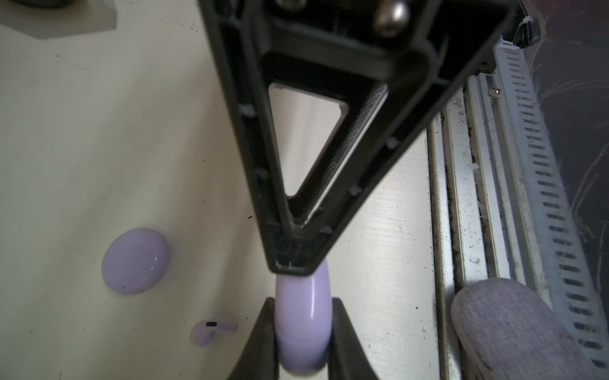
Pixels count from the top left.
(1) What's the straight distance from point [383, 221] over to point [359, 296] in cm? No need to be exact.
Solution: 7 centimeters
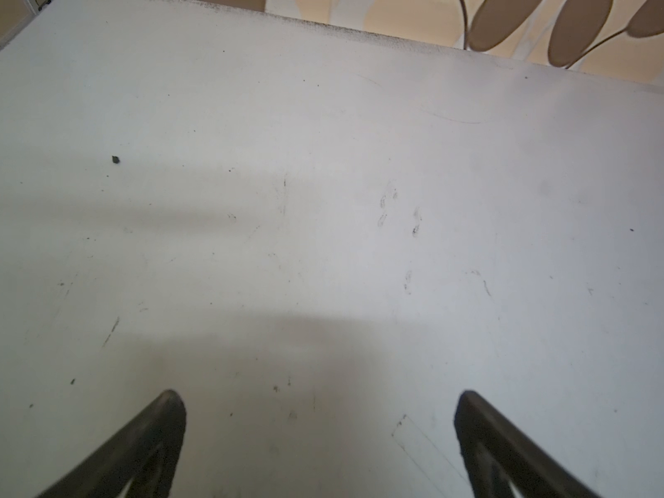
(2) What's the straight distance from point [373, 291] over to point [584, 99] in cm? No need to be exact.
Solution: 39 centimeters
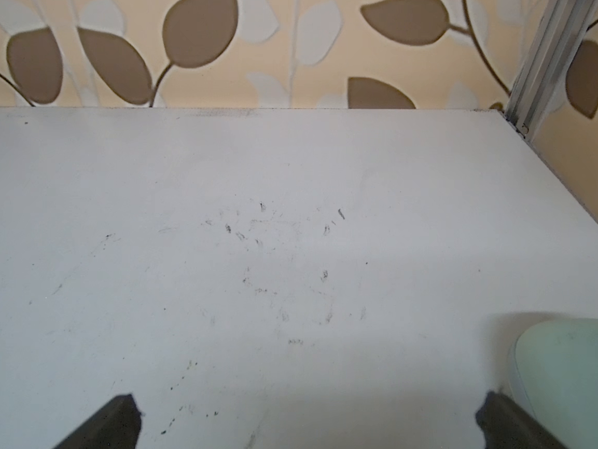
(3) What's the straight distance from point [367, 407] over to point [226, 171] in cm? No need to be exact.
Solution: 24 centimeters
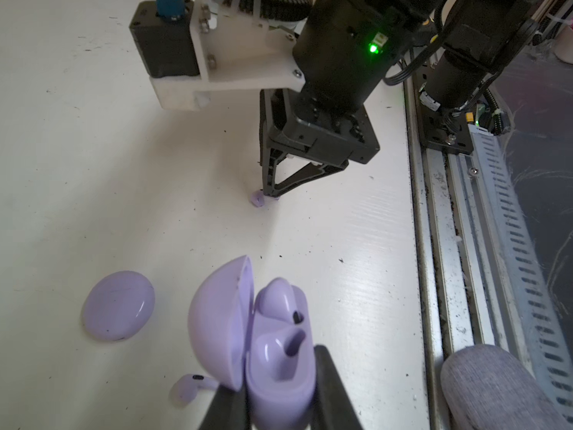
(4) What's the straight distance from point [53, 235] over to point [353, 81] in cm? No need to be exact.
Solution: 28 centimeters
